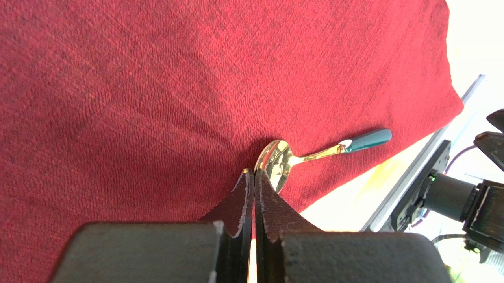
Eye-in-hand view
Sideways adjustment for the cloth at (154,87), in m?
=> left 0.04m
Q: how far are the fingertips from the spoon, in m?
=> roughly 0.02m
